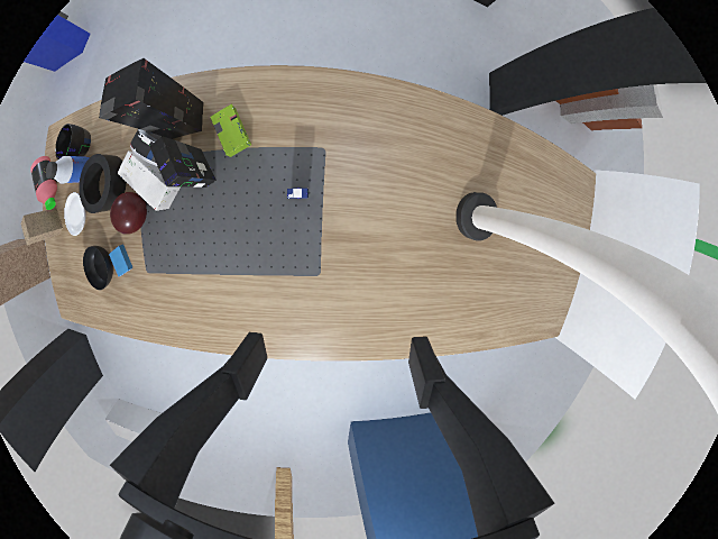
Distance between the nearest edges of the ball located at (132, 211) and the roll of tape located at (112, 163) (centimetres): 2.2
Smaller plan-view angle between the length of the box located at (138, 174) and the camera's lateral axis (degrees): 41
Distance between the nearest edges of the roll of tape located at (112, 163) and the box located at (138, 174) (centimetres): 1.4
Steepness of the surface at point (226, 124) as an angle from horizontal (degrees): 0
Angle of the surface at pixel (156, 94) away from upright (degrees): 0
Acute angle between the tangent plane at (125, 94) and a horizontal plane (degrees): 0
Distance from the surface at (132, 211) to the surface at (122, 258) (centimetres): 12.6
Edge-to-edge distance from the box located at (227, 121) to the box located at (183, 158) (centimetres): 3.9
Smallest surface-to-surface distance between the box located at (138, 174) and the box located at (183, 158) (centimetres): 4.3
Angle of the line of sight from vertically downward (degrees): 20
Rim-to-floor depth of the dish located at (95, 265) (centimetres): 2.8
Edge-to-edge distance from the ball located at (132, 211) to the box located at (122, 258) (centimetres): 5.0
